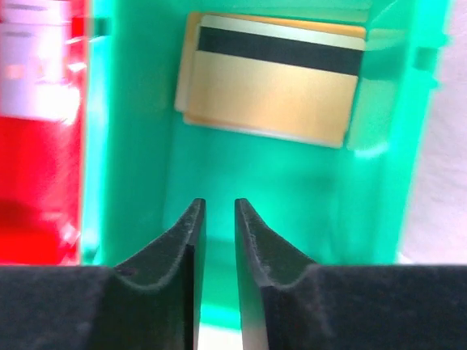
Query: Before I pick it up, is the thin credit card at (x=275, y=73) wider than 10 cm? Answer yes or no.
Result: no
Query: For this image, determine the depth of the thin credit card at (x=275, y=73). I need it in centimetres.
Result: about 18.5 cm
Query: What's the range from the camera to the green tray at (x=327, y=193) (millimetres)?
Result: about 196 mm
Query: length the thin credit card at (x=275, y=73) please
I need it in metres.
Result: about 0.086 m
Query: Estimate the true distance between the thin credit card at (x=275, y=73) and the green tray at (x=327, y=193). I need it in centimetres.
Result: about 7.2 cm
